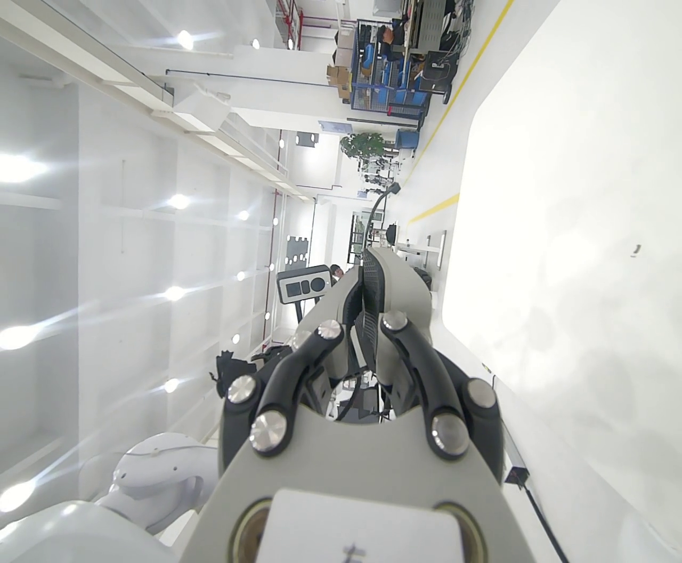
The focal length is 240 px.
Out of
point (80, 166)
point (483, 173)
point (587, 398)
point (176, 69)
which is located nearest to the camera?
point (587, 398)

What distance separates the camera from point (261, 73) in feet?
14.799

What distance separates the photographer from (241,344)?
22.059 feet

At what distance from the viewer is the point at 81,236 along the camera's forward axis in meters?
3.420

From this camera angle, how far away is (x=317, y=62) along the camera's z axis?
4.508 meters

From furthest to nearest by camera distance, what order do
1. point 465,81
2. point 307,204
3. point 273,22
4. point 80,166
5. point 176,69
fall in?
point 307,204 > point 273,22 > point 176,69 > point 80,166 > point 465,81

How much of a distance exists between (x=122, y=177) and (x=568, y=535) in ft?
20.073

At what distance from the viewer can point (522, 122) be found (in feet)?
1.360

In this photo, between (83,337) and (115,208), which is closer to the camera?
(83,337)

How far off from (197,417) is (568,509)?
23.147ft

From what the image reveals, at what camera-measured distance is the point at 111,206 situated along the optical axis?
3774mm

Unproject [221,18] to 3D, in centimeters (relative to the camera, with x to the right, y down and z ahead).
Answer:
(-285.8, -500.7, 485.9)

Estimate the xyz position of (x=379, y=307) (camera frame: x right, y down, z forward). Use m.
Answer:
(0.008, 0.019, 0.102)

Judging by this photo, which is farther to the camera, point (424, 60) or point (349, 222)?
point (349, 222)

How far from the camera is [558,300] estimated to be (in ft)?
0.955

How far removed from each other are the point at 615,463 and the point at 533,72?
539 millimetres

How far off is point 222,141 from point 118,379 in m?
4.740

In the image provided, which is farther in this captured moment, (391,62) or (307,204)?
(307,204)

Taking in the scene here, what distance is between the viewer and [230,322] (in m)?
6.241

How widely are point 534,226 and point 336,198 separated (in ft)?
24.583

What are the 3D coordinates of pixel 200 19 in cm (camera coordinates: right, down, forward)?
(-310.1, -470.2, 456.6)

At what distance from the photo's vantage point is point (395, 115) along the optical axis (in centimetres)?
460.0

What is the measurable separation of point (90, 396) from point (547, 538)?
18.457 ft
